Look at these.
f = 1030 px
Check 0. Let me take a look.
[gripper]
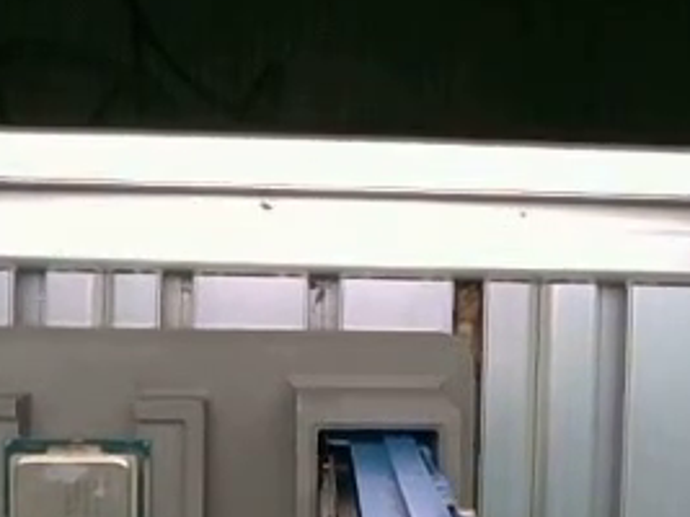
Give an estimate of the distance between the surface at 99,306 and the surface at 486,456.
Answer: 4 inches
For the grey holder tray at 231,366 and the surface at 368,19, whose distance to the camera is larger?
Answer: the surface at 368,19
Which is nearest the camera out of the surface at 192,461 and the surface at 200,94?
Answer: the surface at 192,461
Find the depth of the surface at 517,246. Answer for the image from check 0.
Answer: 11 inches
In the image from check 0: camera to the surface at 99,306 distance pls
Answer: 11 inches
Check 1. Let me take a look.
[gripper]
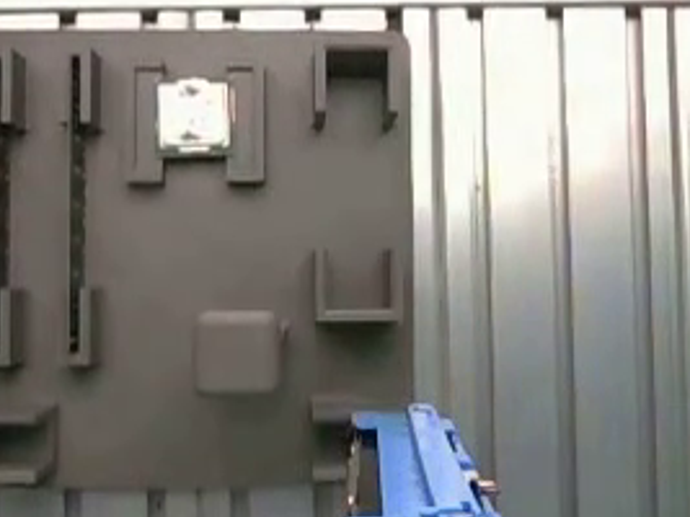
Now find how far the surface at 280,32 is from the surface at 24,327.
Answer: 7 inches
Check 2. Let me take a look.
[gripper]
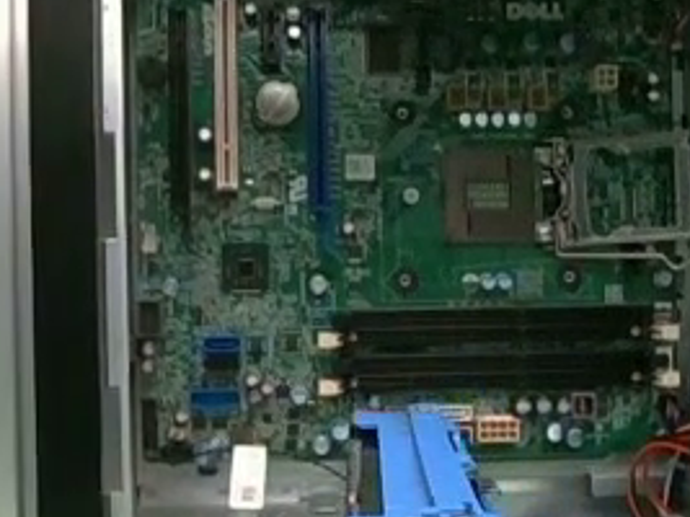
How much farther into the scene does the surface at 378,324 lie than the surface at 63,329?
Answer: 6 inches
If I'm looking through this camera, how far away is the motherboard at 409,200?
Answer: 18 inches
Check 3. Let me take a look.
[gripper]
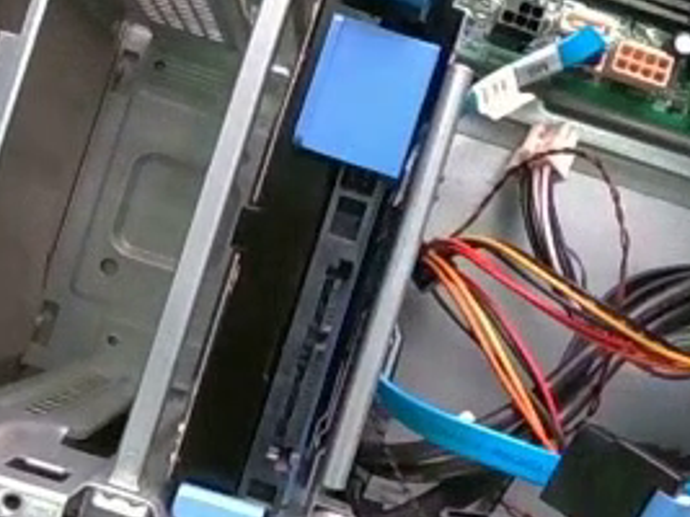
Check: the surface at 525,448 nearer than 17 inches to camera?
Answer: yes
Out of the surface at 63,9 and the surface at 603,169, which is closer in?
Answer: the surface at 63,9
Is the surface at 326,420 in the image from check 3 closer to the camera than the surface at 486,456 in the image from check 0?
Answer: yes
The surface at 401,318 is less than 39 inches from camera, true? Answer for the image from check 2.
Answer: yes
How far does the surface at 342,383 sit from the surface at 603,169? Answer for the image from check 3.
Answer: 7 inches
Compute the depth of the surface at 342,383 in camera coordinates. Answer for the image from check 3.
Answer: 8 inches
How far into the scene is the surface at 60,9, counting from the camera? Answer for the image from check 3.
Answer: 10 inches
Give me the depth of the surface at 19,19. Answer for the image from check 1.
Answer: 20 inches
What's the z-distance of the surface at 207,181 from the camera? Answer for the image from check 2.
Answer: 18 inches
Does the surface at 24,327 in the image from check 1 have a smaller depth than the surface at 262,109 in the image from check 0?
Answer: yes
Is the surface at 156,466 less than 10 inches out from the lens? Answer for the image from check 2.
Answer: no
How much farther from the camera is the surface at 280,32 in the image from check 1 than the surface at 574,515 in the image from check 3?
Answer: 14 inches
